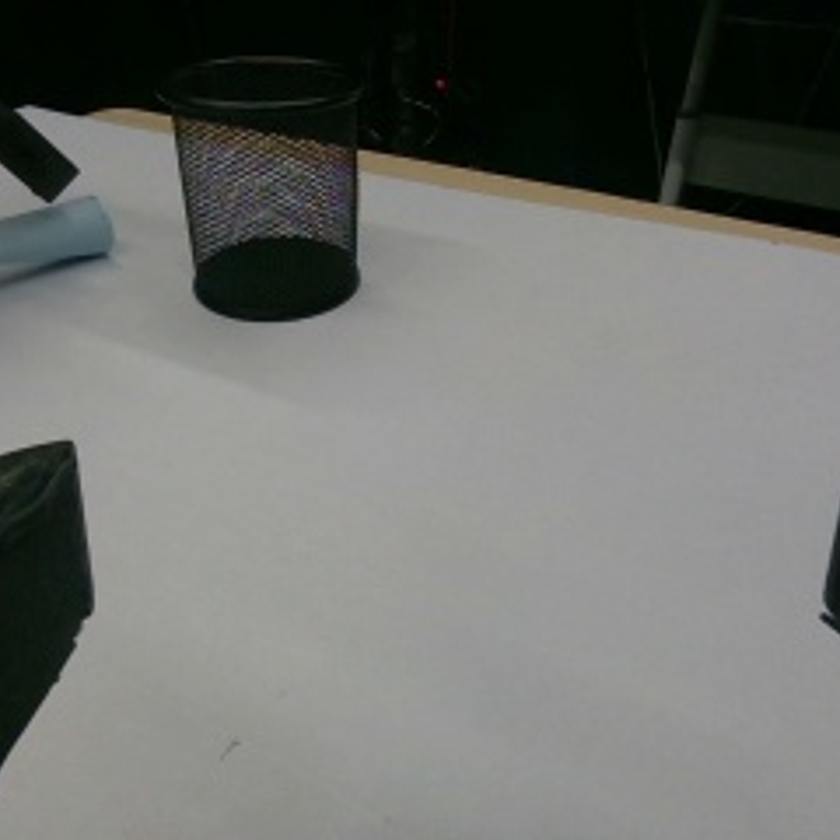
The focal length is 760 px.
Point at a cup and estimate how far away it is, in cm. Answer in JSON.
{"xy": [260, 106], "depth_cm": 29.6}
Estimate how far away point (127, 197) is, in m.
0.48
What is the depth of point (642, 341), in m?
0.34
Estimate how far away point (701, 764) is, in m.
0.18
